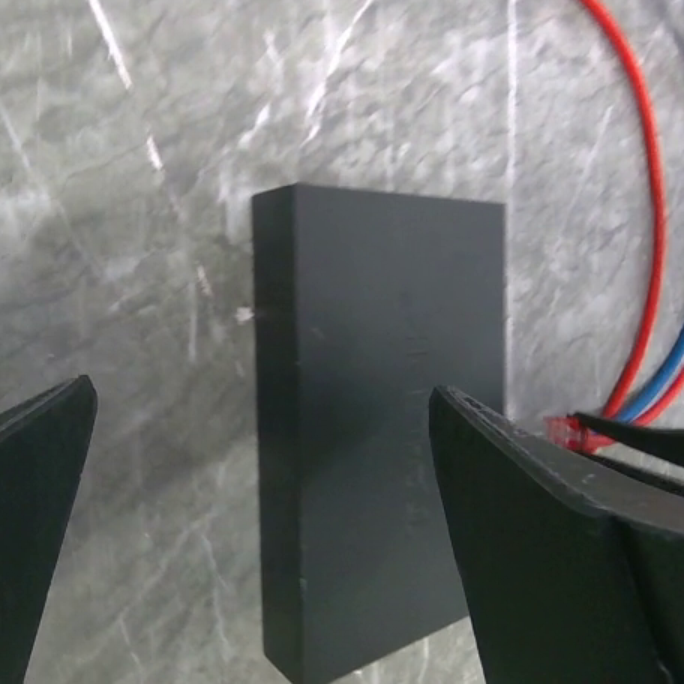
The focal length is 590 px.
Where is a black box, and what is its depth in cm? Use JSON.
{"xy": [380, 287], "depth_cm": 19.2}
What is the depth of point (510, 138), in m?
0.264
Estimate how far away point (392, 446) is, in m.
0.198
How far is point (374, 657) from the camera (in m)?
0.197
